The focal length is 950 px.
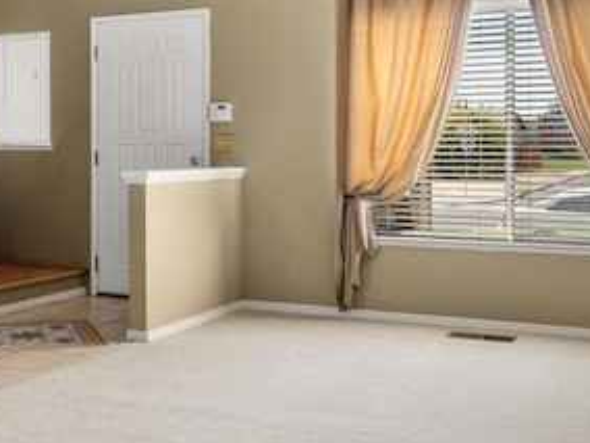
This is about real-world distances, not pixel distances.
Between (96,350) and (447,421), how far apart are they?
206 centimetres

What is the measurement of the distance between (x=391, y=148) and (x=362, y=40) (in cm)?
72

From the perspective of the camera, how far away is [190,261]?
6.01 m

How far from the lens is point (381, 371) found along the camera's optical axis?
16.3ft

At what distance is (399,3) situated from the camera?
6.06 meters

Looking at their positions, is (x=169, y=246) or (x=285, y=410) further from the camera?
(x=169, y=246)

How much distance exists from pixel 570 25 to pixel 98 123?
3.41 m

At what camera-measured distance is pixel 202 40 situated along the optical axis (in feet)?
22.1

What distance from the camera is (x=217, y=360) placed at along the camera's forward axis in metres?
5.09

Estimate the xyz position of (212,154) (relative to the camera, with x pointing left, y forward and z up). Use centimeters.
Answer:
(58, 679, 47)

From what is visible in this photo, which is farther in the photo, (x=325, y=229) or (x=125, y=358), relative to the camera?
(x=325, y=229)

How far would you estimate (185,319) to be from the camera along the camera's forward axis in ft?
19.7

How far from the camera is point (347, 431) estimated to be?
3.90 metres

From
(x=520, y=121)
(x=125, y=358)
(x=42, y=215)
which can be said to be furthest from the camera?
(x=42, y=215)

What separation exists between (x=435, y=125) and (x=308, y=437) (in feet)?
9.19

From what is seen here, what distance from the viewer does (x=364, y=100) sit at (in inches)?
245

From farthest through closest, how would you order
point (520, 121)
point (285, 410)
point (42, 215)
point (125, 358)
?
point (42, 215) > point (520, 121) > point (125, 358) > point (285, 410)

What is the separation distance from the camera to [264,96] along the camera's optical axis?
21.6ft

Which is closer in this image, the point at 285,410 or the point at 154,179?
the point at 285,410

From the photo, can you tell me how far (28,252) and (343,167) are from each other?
2.78 meters

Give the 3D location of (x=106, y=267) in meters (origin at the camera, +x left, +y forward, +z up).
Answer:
(1.43, 7.24, -0.35)

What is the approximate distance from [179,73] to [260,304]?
174 centimetres

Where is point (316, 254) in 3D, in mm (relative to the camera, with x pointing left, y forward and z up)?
(-136, 6525, -218)
